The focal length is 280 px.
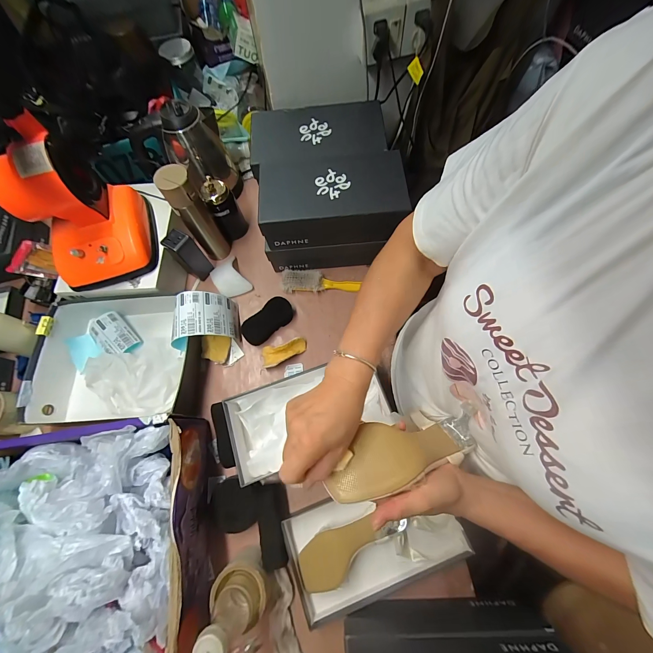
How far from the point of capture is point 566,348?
0.189m

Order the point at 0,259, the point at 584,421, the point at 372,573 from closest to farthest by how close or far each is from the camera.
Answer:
the point at 584,421 → the point at 372,573 → the point at 0,259

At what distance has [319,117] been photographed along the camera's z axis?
63.3 centimetres

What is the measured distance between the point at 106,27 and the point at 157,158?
0.316 m

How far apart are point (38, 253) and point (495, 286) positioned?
0.918 meters

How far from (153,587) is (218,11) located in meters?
1.361

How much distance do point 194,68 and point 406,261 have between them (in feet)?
2.988

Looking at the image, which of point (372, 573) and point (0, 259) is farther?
point (0, 259)

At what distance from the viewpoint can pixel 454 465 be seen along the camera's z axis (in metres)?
0.331

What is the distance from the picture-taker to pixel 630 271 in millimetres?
158

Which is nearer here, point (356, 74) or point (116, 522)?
point (116, 522)

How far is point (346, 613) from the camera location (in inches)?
18.10

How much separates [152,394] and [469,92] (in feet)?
3.381

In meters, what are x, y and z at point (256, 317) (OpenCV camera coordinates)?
(-0.164, -0.021, 0.657)

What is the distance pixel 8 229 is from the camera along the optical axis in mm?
669

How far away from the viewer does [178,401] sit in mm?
615

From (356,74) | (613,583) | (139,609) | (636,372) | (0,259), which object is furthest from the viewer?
(356,74)

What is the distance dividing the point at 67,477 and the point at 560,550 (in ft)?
2.321

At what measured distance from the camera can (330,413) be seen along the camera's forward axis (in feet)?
0.960

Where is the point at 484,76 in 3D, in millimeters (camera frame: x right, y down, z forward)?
(384, -609, 684)

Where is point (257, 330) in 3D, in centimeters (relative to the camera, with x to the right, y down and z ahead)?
(-16.3, 1.0, 66.0)

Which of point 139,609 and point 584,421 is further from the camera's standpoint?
point 139,609

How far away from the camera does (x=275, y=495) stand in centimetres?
53.8
